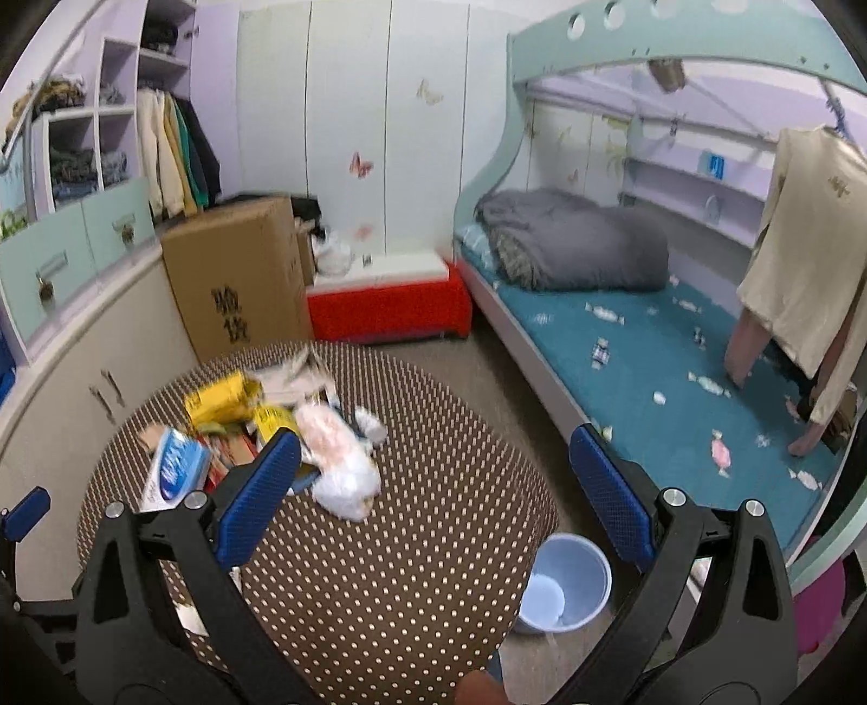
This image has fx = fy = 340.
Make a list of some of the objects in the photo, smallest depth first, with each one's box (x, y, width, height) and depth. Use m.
1. blue and white box: [139, 428, 72, 85], 0.259 m
2. white plastic bag: [295, 403, 86, 119], 0.280 m
3. yellow package: [184, 371, 77, 59], 0.312 m
4. yellow package: [253, 405, 46, 39], 0.323 m
5. white plastic bag: [248, 346, 88, 61], 0.430 m
6. light blue bucket: [514, 533, 98, 101], 0.660 m
7. blue mattress: [463, 247, 377, 310], 0.906 m
8. cardboard box: [162, 197, 151, 166], 0.959 m
9. gray blanket: [480, 189, 188, 102], 1.275 m
10. white plastic bag: [314, 233, 39, 44], 1.510 m
11. red storage bench: [307, 253, 165, 90], 1.540 m

